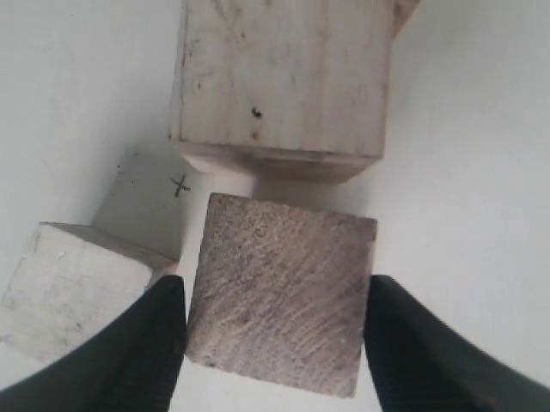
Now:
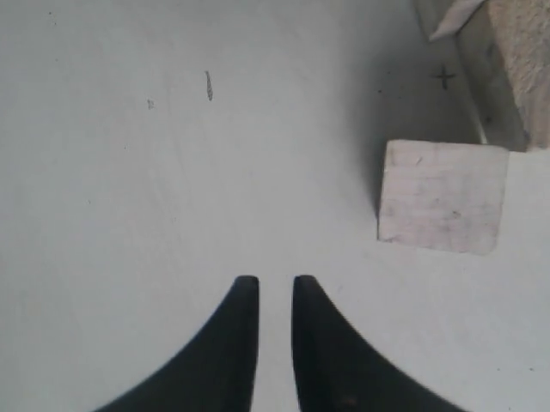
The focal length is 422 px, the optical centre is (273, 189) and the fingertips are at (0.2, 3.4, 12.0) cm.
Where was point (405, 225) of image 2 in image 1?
[22, 324]
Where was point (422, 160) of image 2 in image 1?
[65, 256]
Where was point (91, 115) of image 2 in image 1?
out of view
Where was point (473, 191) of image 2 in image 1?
[104, 306]
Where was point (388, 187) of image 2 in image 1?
[20, 275]
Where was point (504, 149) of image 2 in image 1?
[149, 270]
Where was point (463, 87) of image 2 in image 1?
[191, 204]
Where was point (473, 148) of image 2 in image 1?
[119, 259]
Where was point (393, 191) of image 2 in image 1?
[23, 282]
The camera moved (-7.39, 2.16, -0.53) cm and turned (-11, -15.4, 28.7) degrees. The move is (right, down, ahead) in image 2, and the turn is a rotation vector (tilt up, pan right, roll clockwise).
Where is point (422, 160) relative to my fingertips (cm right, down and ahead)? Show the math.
Same point in image 1: (65, 256)
Lens distortion: small
Without the rotation = (65, 256) rotated by (11, 15.4, -28.7) degrees = (224, 231)
Disparity in x = 224 - 422 = -198 px
Pixels from centre = 224 - 273 = -49 px
Depth = (focal length * move right - pixels from centre * move ahead) / disparity = (422 * (-7.39) - (-49) * (-0.53)) / (-198) = (-3118.58 - 25.97) / (-198) = -3144.55 / (-198) = 15.9 cm
Right of the camera = (x - centre x) * depth / focal length = (422 - 273) * 15.9 / 422 = 5.6 cm
Down from the camera = (y - centre y) * depth / focal length = (160 - 189) * 15.9 / 422 = -1.1 cm
Offset = (right, down, depth) - fingertips = (5.6, -1.1, 15.9) - (0.2, 3.4, 12.0) = (5.4, -4.5, 3.9) cm
Would closing now pinch that exact spot? no
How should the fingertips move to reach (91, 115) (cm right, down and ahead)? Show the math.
Same point in image 1: out of view, so can't triangulate
Depth by eye ~ 22.5 cm
Right of the camera = (x - centre x) * depth / focal length = (91 - 273) * 22.5 / 422 = -9.7 cm
Down from the camera = (y - centre y) * depth / focal length = (115 - 189) * 22.5 / 422 = -3.9 cm
Offset = (right, down, depth) - fingertips = (-9.7, -3.9, 22.5) - (0.2, 3.4, 12.0) = (-9.9, -7.3, 10.5) cm
Would closing now pinch that exact spot? no
